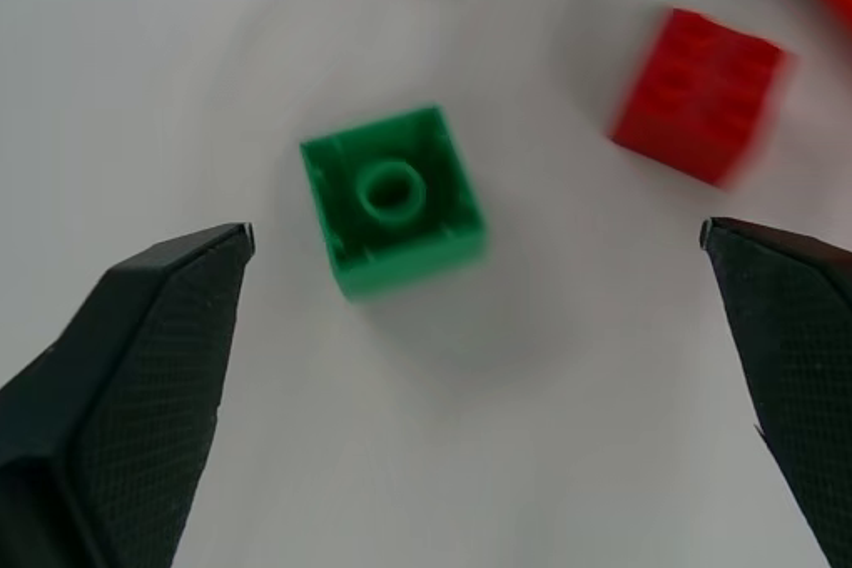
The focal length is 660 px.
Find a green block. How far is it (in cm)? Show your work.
Position in the image: (395, 197)
Opposite edges: (373, 124), (417, 278)
Size in the image = √((417 - 373)² + (278 - 124)²) = 160 px
Actual size ≈ 3.7 cm
Distance = focal length × actual size / size in the image = 660 × 3.7 / 160 = 15.3 cm
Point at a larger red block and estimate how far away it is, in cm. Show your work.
Position in the image: (695, 109)
Opposite edges: (670, 166), (729, 30)
Size in the image = √((729 - 670)² + (166 - 30)²) = 148 px
Actual size ≈ 3.7 cm
Distance = focal length × actual size / size in the image = 660 × 3.7 / 148 = 16.5 cm
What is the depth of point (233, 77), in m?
0.189
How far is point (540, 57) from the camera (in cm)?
18.8
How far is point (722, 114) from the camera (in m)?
0.158
